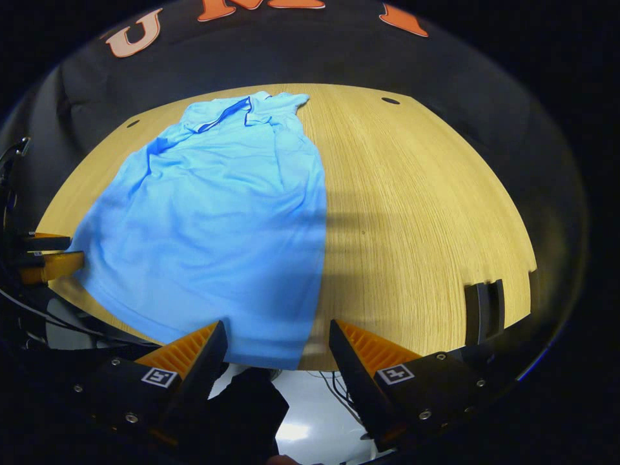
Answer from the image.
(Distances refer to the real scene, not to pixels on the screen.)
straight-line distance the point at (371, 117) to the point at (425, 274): 13.7 inches
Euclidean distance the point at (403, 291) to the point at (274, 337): 4.4 inches
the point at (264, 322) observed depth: 5.4 inches
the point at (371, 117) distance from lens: 13.5 inches
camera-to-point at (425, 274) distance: 6.6 inches
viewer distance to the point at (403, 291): 6.2 inches
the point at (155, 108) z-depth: 18.7 inches
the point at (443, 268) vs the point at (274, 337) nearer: the point at (274, 337)
